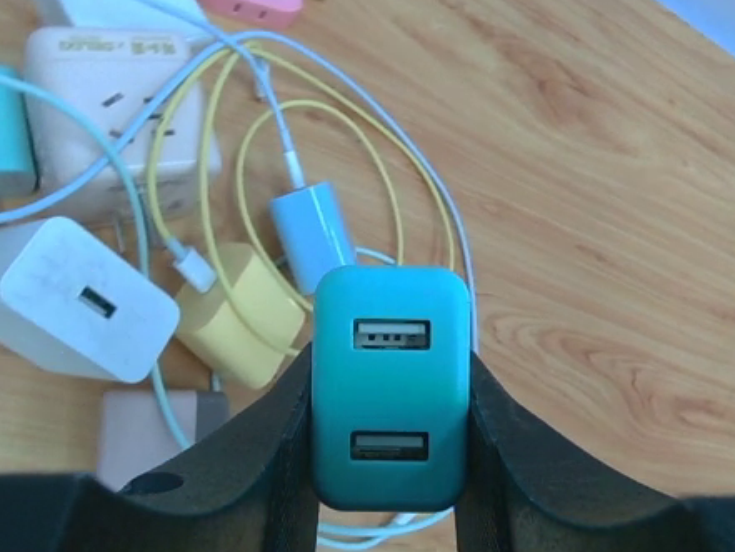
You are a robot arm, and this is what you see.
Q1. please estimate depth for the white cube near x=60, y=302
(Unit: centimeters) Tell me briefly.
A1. The white cube near x=60, y=302 sits 19.4 cm from the camera.

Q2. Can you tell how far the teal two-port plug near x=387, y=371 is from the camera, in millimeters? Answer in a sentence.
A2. Seen from the camera, the teal two-port plug near x=387, y=371 lies at a depth of 102 mm.

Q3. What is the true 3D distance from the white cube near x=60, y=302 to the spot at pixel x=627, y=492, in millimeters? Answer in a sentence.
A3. Between the white cube near x=60, y=302 and the spot at pixel x=627, y=492, the distance is 172 mm.

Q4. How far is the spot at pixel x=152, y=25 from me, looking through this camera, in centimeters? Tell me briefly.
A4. The depth of the spot at pixel x=152, y=25 is 27.3 cm.

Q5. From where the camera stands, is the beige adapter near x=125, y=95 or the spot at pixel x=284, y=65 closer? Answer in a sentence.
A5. For the beige adapter near x=125, y=95 versus the spot at pixel x=284, y=65, closer to the camera is the beige adapter near x=125, y=95.

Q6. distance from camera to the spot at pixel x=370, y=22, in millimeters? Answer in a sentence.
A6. Seen from the camera, the spot at pixel x=370, y=22 lies at a depth of 371 mm.

